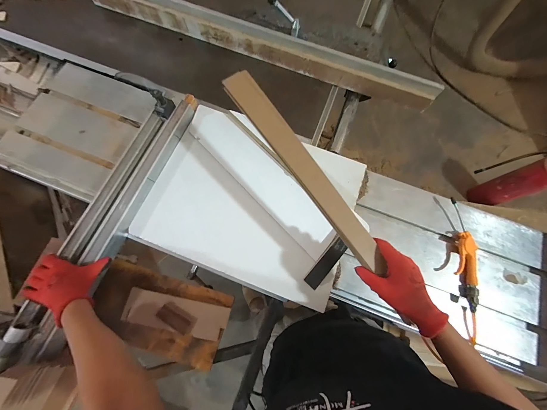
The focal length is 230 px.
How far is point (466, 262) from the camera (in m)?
0.596
